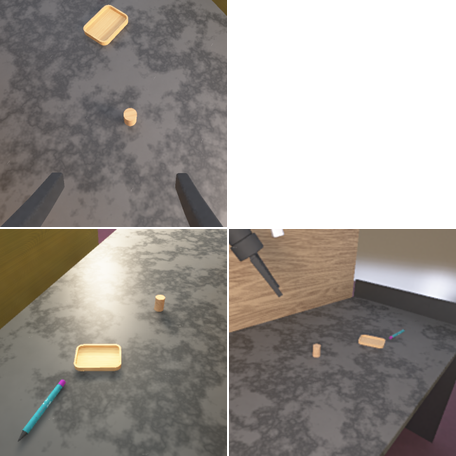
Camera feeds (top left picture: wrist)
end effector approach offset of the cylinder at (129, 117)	0.232 metres
